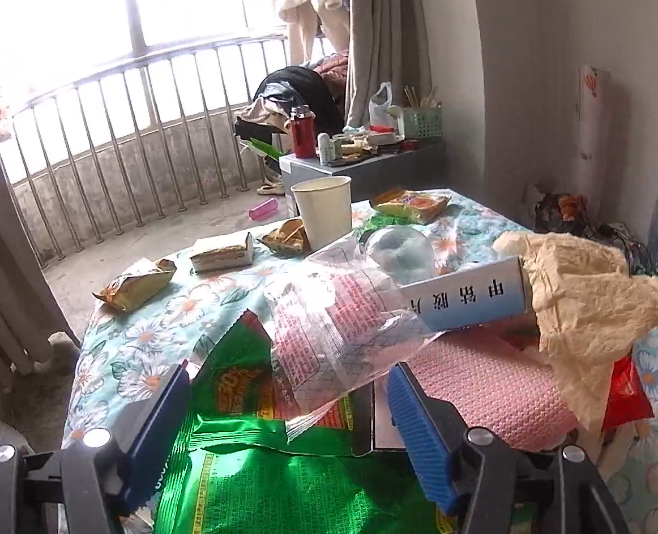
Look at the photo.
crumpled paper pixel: [589, 306]
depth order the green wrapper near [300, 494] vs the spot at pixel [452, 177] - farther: The spot at pixel [452, 177].
